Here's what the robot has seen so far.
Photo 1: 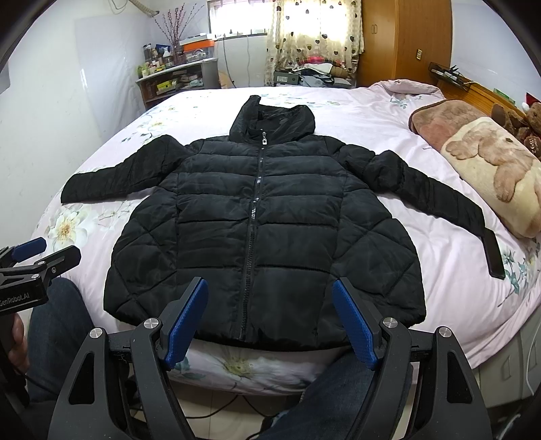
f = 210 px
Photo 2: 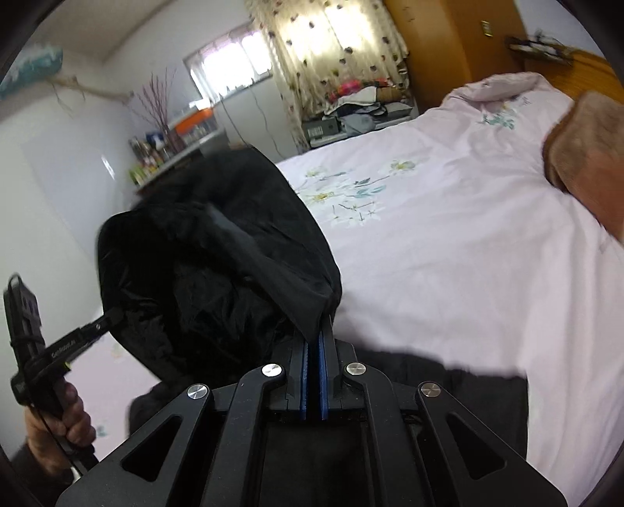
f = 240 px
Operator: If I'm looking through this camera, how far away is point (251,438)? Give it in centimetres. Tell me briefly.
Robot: From the lens, point (251,438) is about 4.7 cm away.
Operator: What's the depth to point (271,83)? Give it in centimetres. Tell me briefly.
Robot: Point (271,83) sits 133.3 cm from the camera.
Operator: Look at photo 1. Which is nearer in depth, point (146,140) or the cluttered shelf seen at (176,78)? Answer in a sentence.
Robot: Checking point (146,140) against the cluttered shelf seen at (176,78), the one with less depth is point (146,140).
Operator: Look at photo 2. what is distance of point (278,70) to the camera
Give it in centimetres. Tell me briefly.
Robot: The range from the camera to point (278,70) is 118.5 cm.
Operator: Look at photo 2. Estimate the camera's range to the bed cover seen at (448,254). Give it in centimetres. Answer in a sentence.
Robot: Along the camera's viewing axis, the bed cover seen at (448,254) is 30.3 cm out.
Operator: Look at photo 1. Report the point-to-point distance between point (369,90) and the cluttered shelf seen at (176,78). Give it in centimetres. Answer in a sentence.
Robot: The distance of point (369,90) from the cluttered shelf seen at (176,78) is about 169.2 cm.
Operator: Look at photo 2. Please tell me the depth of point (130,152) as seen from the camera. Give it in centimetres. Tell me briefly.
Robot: Looking through the camera, point (130,152) is about 135.4 cm away.
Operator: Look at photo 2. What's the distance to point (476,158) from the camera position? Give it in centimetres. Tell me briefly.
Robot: The depth at point (476,158) is 43.2 cm.
